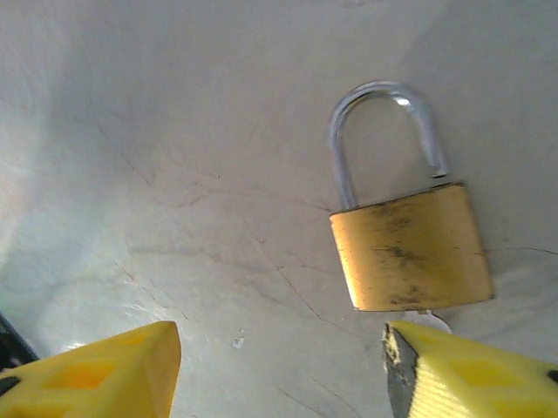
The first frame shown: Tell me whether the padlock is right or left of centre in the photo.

right

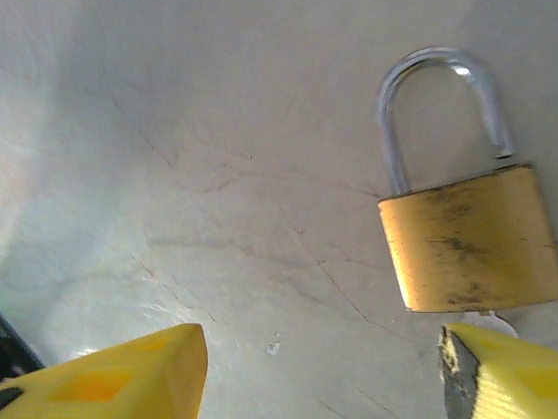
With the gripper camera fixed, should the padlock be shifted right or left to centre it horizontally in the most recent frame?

left

